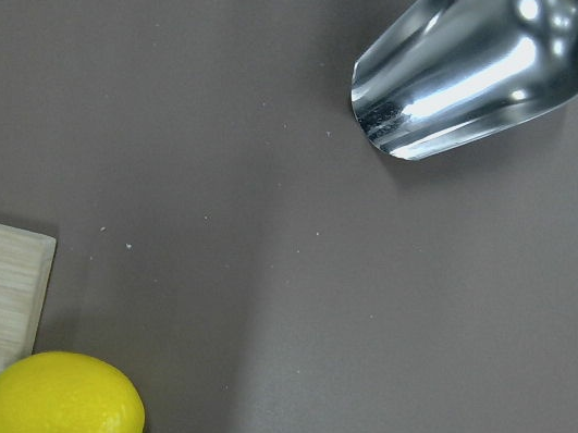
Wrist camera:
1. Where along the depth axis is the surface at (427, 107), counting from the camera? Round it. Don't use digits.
Thirty centimetres
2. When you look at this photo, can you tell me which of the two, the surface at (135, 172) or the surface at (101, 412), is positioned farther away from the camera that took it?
The surface at (135, 172)
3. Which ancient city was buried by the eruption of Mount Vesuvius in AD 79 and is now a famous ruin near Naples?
Pompeii
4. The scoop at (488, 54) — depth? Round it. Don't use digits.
Twenty-nine centimetres
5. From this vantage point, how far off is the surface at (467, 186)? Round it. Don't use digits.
Thirty-one centimetres
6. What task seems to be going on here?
No clear task is visible; the items are just resting there.
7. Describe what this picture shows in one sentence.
A shiny metal scoop, a smooth yellow lemon-like object and the edge of a pale wooden item lie on a dark grey surface.
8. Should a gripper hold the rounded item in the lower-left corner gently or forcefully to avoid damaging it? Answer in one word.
Gently
